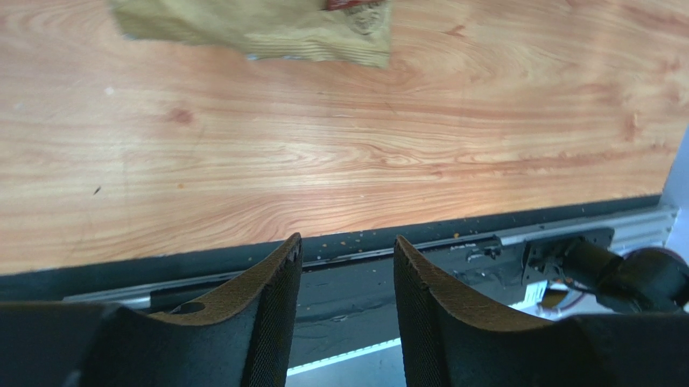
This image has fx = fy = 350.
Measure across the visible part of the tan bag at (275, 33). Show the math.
Real span ≈ 19.8 cm
Endpoints: (125, 33), (389, 33)
Span in pixels = 389 − 125 = 264 px
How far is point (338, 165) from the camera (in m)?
0.334
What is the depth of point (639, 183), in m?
0.571
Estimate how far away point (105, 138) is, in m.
0.249
